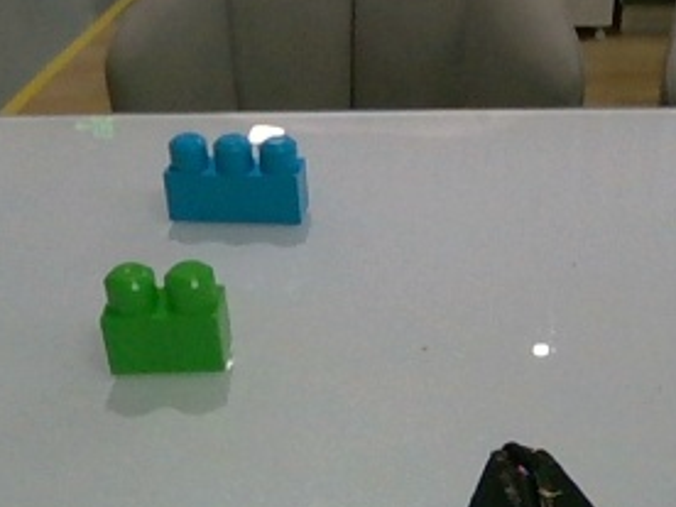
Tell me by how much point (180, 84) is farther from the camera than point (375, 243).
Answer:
0.315 metres
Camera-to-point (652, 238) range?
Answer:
0.666 metres
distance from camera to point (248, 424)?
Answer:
0.515 metres
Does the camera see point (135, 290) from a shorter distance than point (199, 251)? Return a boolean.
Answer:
true
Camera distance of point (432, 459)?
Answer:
0.485 metres
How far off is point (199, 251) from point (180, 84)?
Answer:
0.363 metres
